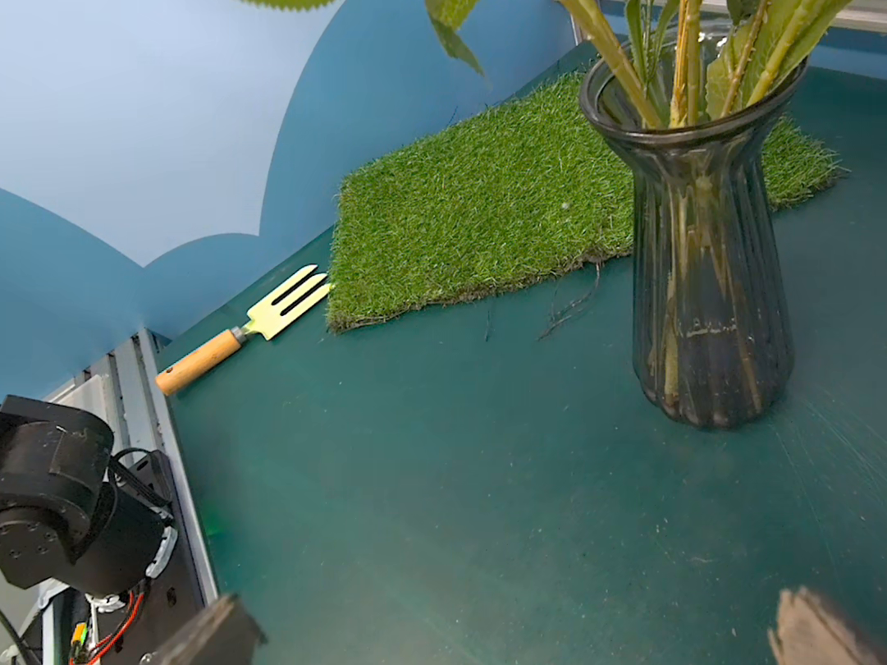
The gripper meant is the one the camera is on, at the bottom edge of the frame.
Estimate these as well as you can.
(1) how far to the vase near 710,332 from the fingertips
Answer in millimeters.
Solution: 263 millimeters
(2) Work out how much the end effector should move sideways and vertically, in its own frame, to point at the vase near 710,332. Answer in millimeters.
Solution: right 119 millimeters, down 58 millimeters
